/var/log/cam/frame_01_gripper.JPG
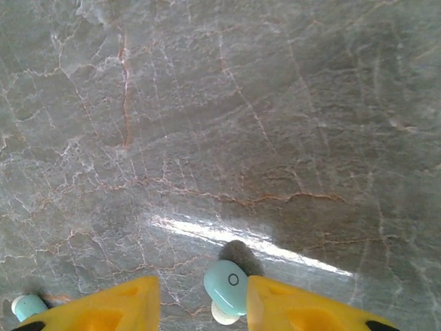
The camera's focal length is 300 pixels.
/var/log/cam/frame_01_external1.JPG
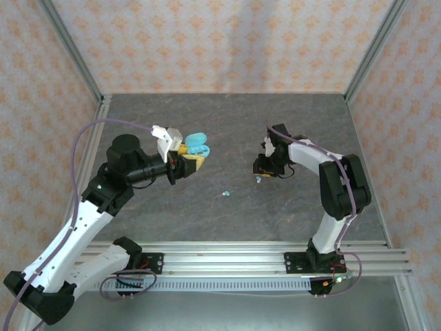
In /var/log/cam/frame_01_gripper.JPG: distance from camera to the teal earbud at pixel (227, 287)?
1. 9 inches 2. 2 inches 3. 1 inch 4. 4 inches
4.

